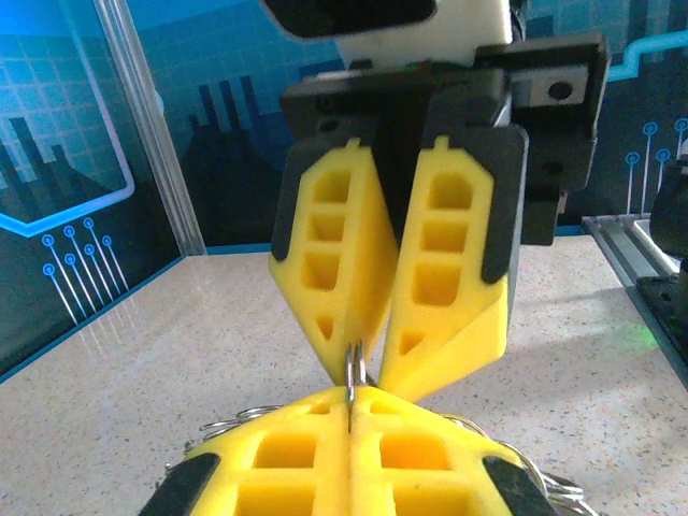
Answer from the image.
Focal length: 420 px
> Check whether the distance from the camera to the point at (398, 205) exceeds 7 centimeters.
Yes
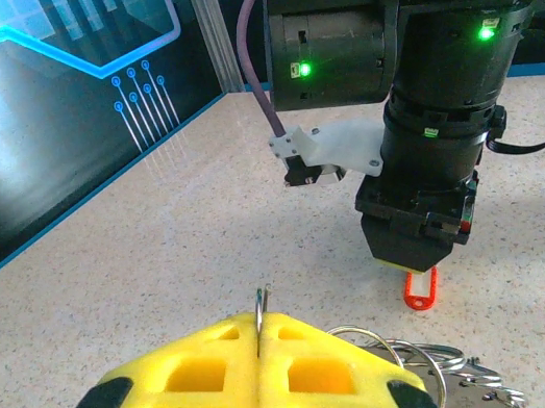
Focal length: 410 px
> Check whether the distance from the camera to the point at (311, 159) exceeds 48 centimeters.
No
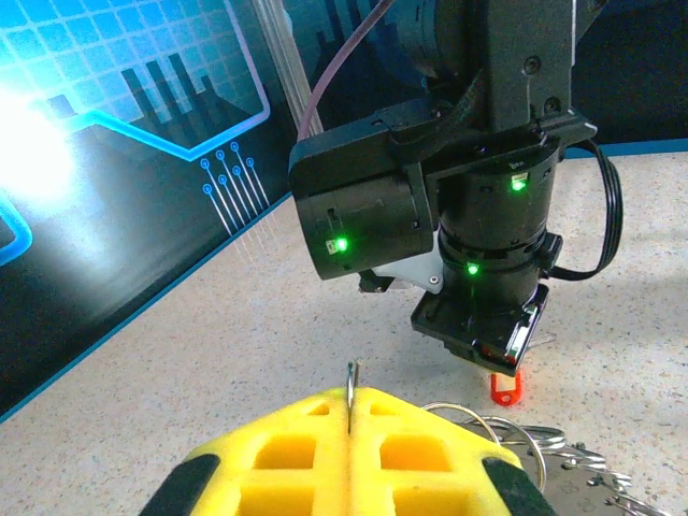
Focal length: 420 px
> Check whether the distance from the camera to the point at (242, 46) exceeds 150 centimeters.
No
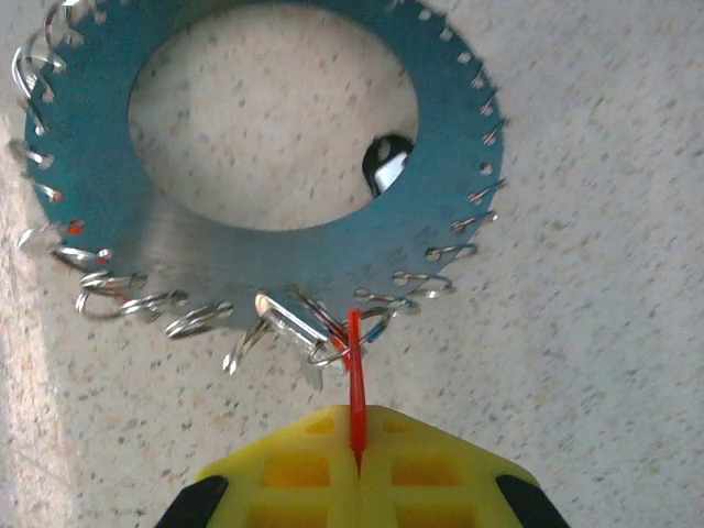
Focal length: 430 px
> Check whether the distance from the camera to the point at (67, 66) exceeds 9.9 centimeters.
Yes
